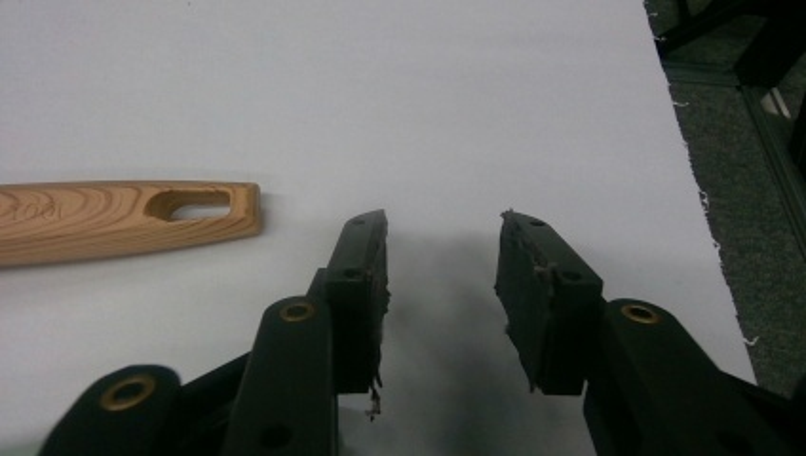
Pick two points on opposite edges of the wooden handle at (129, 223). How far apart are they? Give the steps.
True span: about 2.3 cm
Edges: (127, 182), (132, 255)
Span in pixels = sqrt((132 - 127)^2 + (255 - 182)^2) = 73 px
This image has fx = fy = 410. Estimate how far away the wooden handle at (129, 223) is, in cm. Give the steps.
Distance = focal length * true span / span in pixels = 410 * 2.3 / 73 = 12.9 cm
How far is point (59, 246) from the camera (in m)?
0.118
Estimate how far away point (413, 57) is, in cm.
18.4
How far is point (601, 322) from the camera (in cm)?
6.9
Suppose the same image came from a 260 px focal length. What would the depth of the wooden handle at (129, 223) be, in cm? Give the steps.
Distance = focal length * true span / span in pixels = 260 * 2.3 / 73 = 8.2 cm
